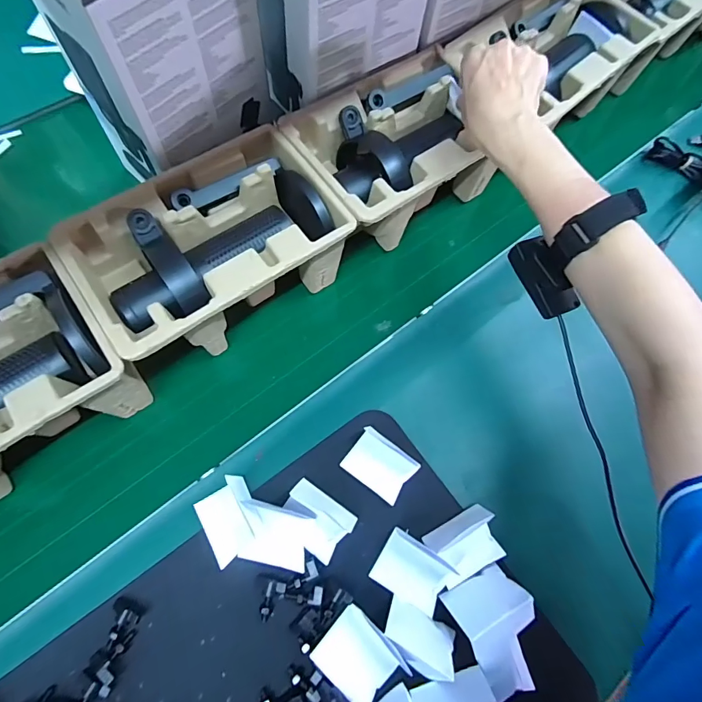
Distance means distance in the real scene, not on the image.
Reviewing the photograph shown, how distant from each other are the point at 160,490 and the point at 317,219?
31.8cm

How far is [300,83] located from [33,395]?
36.7 centimetres

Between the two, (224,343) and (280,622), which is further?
(224,343)

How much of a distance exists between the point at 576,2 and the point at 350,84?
301 mm

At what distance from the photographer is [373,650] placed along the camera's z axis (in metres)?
0.34

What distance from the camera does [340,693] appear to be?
0.32 meters

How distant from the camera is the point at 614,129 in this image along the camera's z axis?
0.67 metres

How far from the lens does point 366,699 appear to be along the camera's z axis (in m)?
0.32

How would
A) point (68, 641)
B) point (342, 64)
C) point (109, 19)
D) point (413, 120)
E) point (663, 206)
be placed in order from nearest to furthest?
point (109, 19) → point (68, 641) → point (342, 64) → point (413, 120) → point (663, 206)

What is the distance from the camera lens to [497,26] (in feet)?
1.55

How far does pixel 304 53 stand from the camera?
0.38 m

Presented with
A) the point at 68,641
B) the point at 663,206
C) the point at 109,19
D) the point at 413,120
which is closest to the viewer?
the point at 109,19

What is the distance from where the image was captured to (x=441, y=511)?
15.22 inches

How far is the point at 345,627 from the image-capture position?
339 mm

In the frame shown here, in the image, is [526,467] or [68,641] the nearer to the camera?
[68,641]

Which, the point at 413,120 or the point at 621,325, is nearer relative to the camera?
the point at 621,325

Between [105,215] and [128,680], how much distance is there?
37.4 cm

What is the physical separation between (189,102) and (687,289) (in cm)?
43.0

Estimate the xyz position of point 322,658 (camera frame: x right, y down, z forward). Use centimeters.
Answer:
(-2.2, 23.9, 32.8)

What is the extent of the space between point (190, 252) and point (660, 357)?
385 millimetres

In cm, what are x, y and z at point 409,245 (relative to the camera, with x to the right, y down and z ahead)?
(6.9, -12.7, 50.1)

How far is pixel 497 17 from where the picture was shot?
47.8 centimetres

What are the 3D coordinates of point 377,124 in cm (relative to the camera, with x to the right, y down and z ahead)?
(2.6, -22.9, 42.1)
